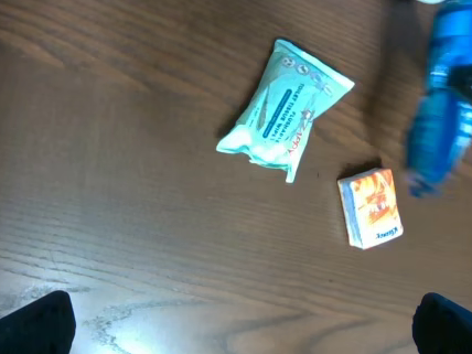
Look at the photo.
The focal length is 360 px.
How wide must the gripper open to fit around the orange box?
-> 2 inches.
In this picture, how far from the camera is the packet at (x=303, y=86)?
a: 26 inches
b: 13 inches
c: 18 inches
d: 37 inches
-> b
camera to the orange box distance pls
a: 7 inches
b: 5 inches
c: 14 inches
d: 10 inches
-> c
